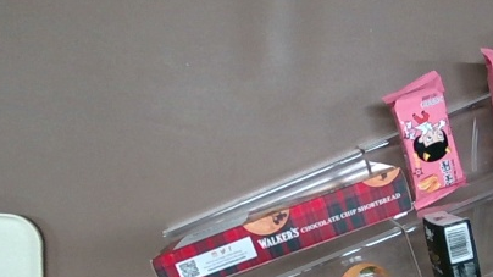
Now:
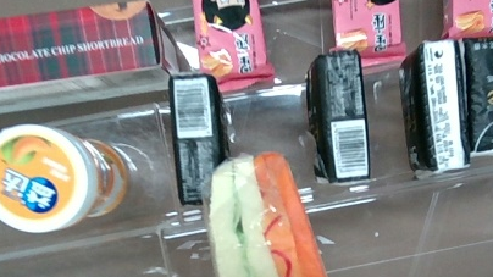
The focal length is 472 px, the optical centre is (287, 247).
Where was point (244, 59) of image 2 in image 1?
[448, 177]
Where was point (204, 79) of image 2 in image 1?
[464, 224]
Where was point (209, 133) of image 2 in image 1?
[471, 256]
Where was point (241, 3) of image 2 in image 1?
[441, 139]
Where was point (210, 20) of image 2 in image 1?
[421, 156]
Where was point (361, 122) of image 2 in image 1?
out of view
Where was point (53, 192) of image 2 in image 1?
out of view
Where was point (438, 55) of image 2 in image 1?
out of view
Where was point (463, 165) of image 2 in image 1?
out of view
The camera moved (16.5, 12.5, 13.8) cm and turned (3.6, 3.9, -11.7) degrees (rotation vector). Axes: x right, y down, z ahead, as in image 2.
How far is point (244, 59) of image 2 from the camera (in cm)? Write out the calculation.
Same point in image 1: (448, 177)
Lens distortion: small
Without the rotation = (448, 177) rotated by (-3.6, -3.9, 11.7) degrees = (420, 238)
Shift in y = 238 - 59 = 179 px
Pixels from centre = 238 - 247 = -9 px
Depth = (focal length · move down - pixels from centre · move ahead) / shift = (472 · 12.5 - (-9) · 13.8) / 179 = (5900 - (-124.2)) / 179 = 6024.2 / 179 = 33.7 cm
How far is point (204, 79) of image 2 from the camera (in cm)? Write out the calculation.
Same point in image 1: (464, 224)
Lens distortion: small
Without the rotation = (464, 224) rotated by (-3.6, -3.9, 11.7) degrees = (427, 286)
Shift in x = 427 - 204 = 223 px
Pixels from centre = 427 - 287 = 140 px
Depth = (focal length · move right - pixels from centre · move ahead) / shift = (472 · 16.5 - 140 · 13.8) / 223 = (7788 - 1932) / 223 = 5856 / 223 = 26.3 cm
